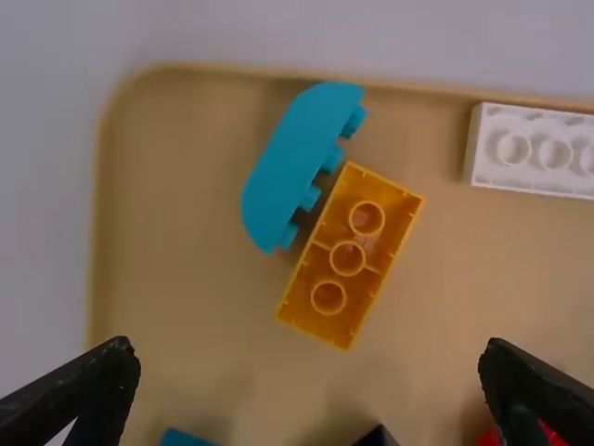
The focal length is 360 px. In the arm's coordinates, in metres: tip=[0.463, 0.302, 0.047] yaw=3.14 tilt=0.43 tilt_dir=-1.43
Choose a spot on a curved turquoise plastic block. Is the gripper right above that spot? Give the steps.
Curved turquoise plastic block: pixel (292, 167)
Going straight down, the gripper lands at: (314, 313)
Error right in the image ≈ -0.006 m
Error up in the image ≈ 0.054 m
Image right, in the arm's axes = (cos(yaw), sin(yaw)) = (cos(3.14), sin(3.14)) = (-1.000, 0.002)
Image up, in the arm's axes = (-sin(yaw), cos(yaw)) = (-0.002, -1.000)
Move = error right × image right + error up × image up = -0.006 × (-1.000, 0.002) + 0.054 × (-0.002, -1.000) = (0.006, -0.054) m
Goal = tip + move = (0.463, 0.302) + (0.006, -0.054) = (0.469, 0.248) m
Distance to move = √(0.006² + (-0.054)²) = 0.054 m
Lined up (within 0.02 m)? 0.054 ≥ 0.02, so no
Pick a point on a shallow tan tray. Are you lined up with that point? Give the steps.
Shallow tan tray: pixel (187, 242)
Going straight down, the gripper lands at: (314, 313)
Error right in the image ≈ -0.056 m
Error up in the image ≈ 0.027 m
Image right, in the arm's axes = (cos(yaw), sin(yaw)) = (cos(3.14), sin(3.14)) = (-1.000, 0.002)
Image up, in the arm's axes = (-sin(yaw), cos(yaw)) = (-0.002, -1.000)
Move = error right × image right + error up × image up = -0.056 × (-1.000, 0.002) + 0.027 × (-0.002, -1.000) = (0.056, -0.027) m
Goal = tip + move = (0.463, 0.302) + (0.056, -0.027) = (0.519, 0.275) m
Distance to move = √(0.056² + (-0.027)²) = 0.062 m
Lined up (within 0.02 m)? 0.062 ≥ 0.02, so no
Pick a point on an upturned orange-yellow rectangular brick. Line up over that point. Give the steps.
Upturned orange-yellow rectangular brick: pixel (348, 259)
Going straight down, the gripper lands at: (314, 313)
Error right in the image ≈ 0.013 m
Error up in the image ≈ 0.021 m
Image right, in the arm's axes = (cos(yaw), sin(yaw)) = (cos(3.14), sin(3.14)) = (-1.000, 0.002)
Image up, in the arm's axes = (-sin(yaw), cos(yaw)) = (-0.002, -1.000)
Move = error right × image right + error up × image up = 0.013 × (-1.000, 0.002) + 0.021 × (-0.002, -1.000) = (-0.013, -0.021) m
Goal = tip + move = (0.463, 0.302) + (-0.013, -0.021) = (0.450, 0.281) m
Distance to move = √((-0.013)² + (-0.021)²) = 0.025 m
Lined up to begin with (within 0.02 m)? 0.025 ≥ 0.02, so no
